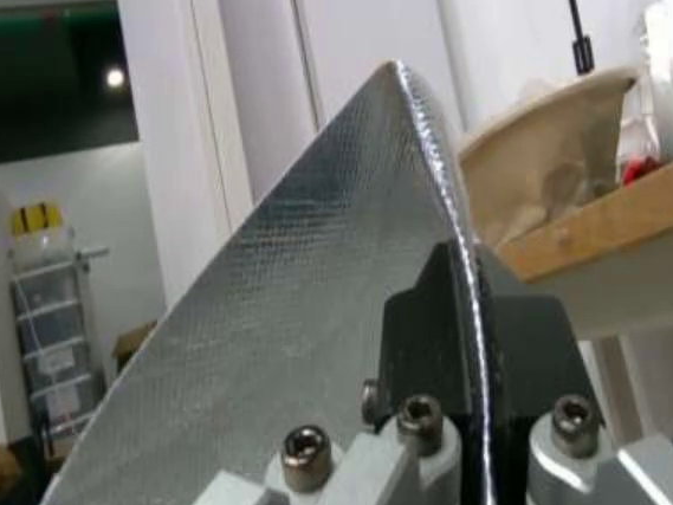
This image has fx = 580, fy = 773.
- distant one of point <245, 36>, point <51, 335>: point <51, 335>
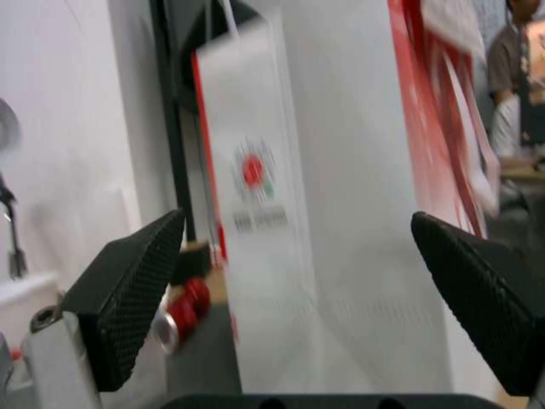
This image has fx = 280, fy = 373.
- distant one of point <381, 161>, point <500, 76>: point <500, 76>
